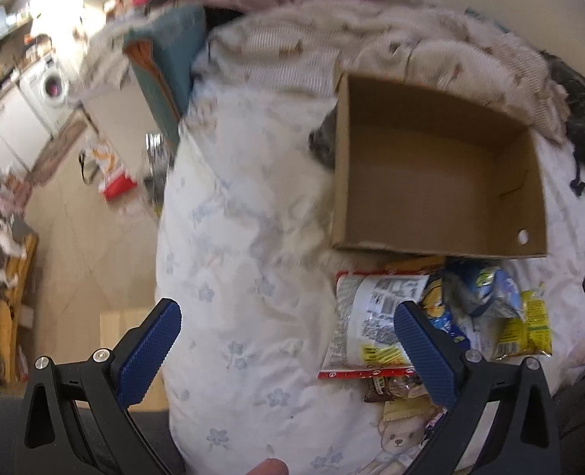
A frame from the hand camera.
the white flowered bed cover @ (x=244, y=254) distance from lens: 28.8 cm
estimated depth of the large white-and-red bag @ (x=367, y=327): 19.9 cm
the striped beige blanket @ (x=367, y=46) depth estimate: 44.0 cm
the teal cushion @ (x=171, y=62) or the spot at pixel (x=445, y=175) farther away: the teal cushion @ (x=171, y=62)
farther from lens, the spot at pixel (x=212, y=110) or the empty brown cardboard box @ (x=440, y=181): the spot at pixel (x=212, y=110)
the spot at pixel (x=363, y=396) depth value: 21.2 cm
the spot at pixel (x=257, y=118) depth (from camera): 43.2 cm
